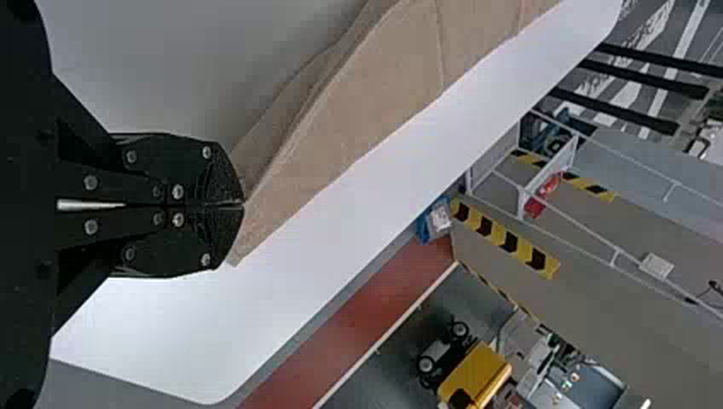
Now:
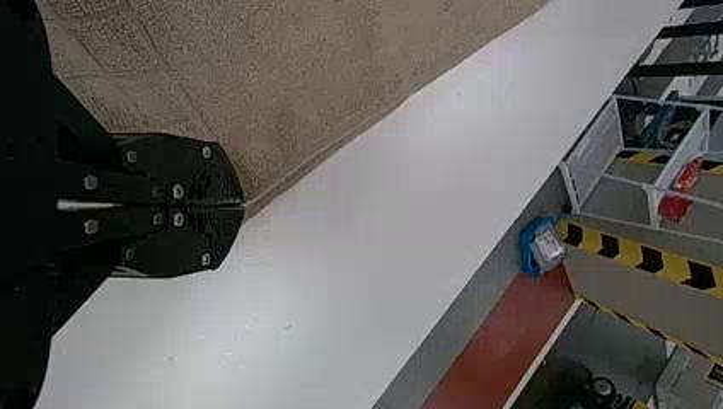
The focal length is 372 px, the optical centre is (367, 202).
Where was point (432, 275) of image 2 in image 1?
[334, 272]
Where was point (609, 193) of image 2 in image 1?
[494, 185]
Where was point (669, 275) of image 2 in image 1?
[518, 256]
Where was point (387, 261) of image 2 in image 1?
[308, 265]
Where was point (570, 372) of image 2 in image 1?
[438, 316]
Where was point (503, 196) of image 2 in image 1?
[388, 226]
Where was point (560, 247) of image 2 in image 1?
[448, 222]
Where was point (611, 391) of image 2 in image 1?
[465, 332]
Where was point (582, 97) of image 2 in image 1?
[453, 166]
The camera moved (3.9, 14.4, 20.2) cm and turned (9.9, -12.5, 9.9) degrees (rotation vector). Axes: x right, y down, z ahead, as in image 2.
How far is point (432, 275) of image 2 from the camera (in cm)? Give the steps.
In image 1: (334, 272)
Lens distortion: small
Without the rotation = (334, 272) rotated by (-9.9, 12.5, -9.9) degrees = (435, 340)
Shift in y = 340 - 275 = 65 px
Pixels from centre = 340 - 202 = 138 px
Depth = (focal length * move down - pixels from centre * move ahead) / shift = (372 * 14.4 - 138 * 20.2) / 65 = (5356.8 - 2787.6) / 65 = 2569.2 / 65 = 39.5 cm
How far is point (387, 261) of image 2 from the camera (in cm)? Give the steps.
In image 1: (308, 265)
Lens distortion: small
Without the rotation = (308, 265) rotated by (-9.9, 12.5, -9.9) degrees = (407, 336)
Shift in y = 336 - 261 = 75 px
Pixels from centre = 336 - 202 = 134 px
Depth = (focal length * move down - pixels from centre * move ahead) / shift = (372 * 14.4 - 134 * 20.2) / 75 = (5356.8 - 2706.8) / 75 = 2650 / 75 = 35.3 cm
